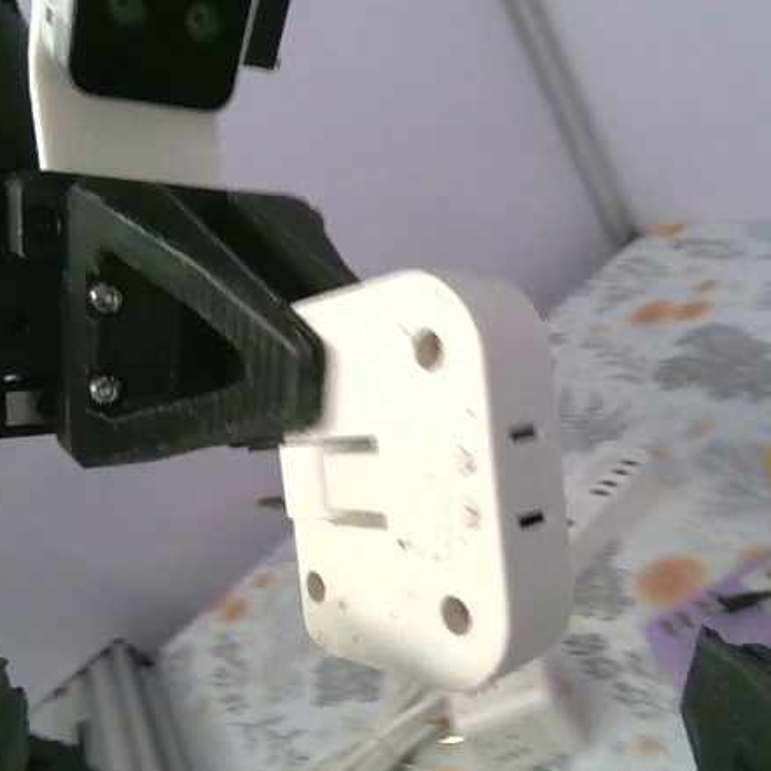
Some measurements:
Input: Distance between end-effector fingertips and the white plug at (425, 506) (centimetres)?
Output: 3.0 centimetres.
